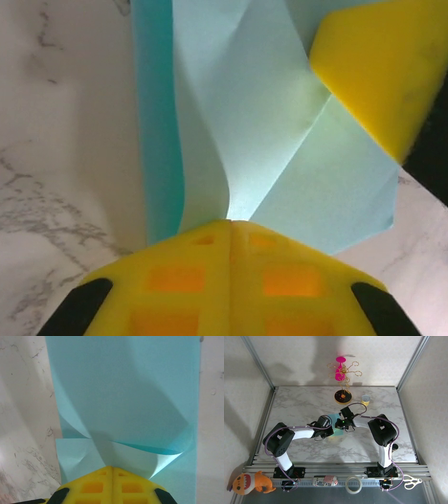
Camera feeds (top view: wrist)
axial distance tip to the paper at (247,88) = 1.6 cm.
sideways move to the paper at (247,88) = Right 0.4 cm.
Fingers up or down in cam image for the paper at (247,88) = Up.
